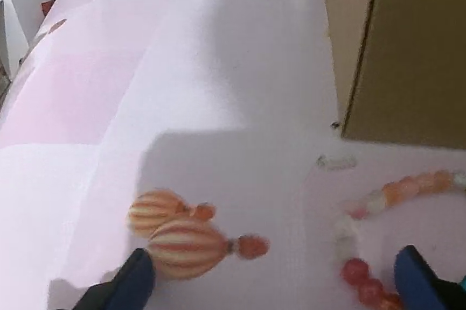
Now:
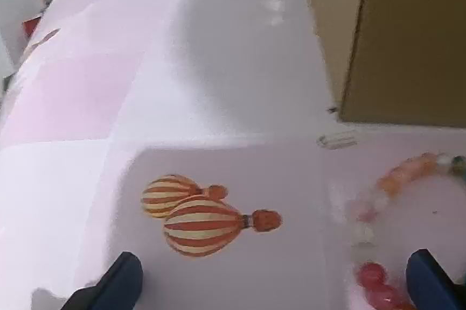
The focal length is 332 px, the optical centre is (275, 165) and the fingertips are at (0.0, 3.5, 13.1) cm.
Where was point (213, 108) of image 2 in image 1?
[211, 115]
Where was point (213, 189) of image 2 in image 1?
[200, 208]
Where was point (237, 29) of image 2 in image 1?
[246, 28]
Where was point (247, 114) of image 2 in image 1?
[247, 124]
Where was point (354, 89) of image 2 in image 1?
[360, 107]
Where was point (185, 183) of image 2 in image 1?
[172, 199]
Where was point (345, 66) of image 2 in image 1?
[352, 83]
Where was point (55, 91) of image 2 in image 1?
[54, 89]
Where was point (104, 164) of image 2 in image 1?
[95, 172]
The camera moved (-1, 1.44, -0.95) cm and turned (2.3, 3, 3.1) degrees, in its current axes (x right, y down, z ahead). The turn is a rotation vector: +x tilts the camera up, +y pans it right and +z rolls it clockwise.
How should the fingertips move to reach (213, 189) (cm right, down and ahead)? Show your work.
Match in image 1: (200, 208)
Lens distortion: small
Corrected for the turn = (200, 208) rotated by (-2.3, -3, -3.1) degrees = (184, 227)
Parallax in y = 227 - 189 = 38 px
Pixels from centre = 227 - 165 = 62 px
Depth = (focal length * move down - pixels from centre * move ahead) / parallax = (332 * 1.44 - 62 * (-0.95)) / 38 = (478.08 - (-58.9)) / 38 = 536.98 / 38 = 14.1 cm
Right of the camera = (x - centre x) * depth / focal length = (213 - 275) * 14.1 / 332 = -2.6 cm
Down from the camera = (y - centre y) * depth / focal length = (189 - 165) * 14.1 / 332 = 1.0 cm
Offset = (right, down, depth) - fingertips = (-2.6, 1.0, 14.1) - (0.0, 3.5, 13.1) = (-2.6, -2.5, 1.0) cm
If I closed now, would that point be between the fingertips? no
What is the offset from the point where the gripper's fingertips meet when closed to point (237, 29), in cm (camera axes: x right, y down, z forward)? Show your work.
Match in image 1: (246, 28)
Lens distortion: small
Corrected for the turn = (246, 28) rotated by (-2.3, -3, -3.1) degrees = (222, 45)
Parallax in y = 45 - 29 = 16 px
Pixels from centre = 45 - 165 = -120 px
Depth = (focal length * move down - pixels from centre * move ahead) / parallax = (332 * 1.44 - (-120) * (-0.95)) / 16 = (478.08 - 114) / 16 = 364.08 / 16 = 22.8 cm
Right of the camera ~ -2.8 cm
Down from the camera ~ -10.0 cm
Offset = (right, down, depth) - fingertips = (-2.8, -10.0, 22.8) - (0.0, 3.5, 13.1) = (-2.8, -13.5, 9.7) cm
If I closed now, would that point be between the fingertips? no
